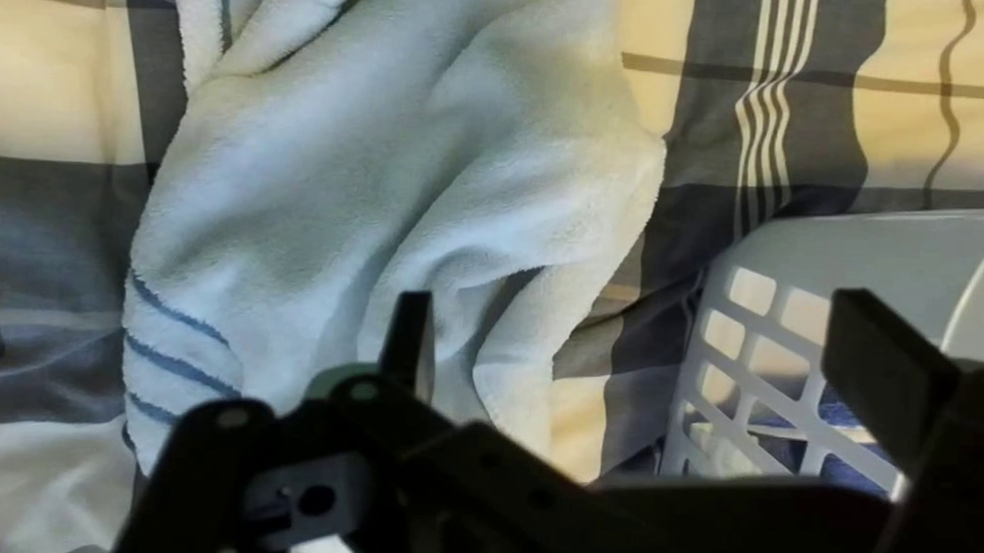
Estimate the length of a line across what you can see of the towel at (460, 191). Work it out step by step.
True span ≈ 25.2 cm
Edges: (149, 201), (658, 185)
Apparent span = √((658 − 149)² + (201 − 185)²) = 509 px
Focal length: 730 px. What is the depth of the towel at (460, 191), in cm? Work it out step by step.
Depth = focal length × true span / apparent span = 730 × 25.2 / 509 = 36.1 cm
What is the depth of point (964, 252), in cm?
30.5
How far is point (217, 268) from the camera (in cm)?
34.1
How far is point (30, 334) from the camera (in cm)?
34.7
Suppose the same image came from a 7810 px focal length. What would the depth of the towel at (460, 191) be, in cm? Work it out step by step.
Depth = focal length × true span / apparent span = 7810 × 25.2 / 509 = 386.7 cm
